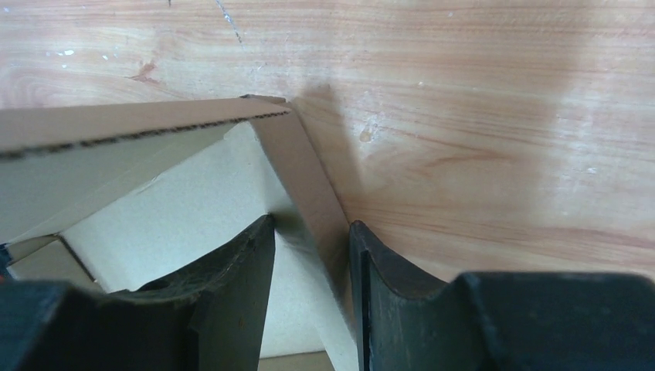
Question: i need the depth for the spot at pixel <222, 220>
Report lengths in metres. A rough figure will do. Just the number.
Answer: 0.17

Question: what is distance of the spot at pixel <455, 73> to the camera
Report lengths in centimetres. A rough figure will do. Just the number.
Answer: 12

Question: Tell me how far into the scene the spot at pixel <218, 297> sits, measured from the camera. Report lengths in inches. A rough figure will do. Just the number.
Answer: 3

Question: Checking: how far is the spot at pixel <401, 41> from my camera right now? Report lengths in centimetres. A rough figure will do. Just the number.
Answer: 12

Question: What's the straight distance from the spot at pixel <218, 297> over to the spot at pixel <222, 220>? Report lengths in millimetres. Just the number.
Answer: 106

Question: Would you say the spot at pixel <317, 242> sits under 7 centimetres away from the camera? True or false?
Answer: false

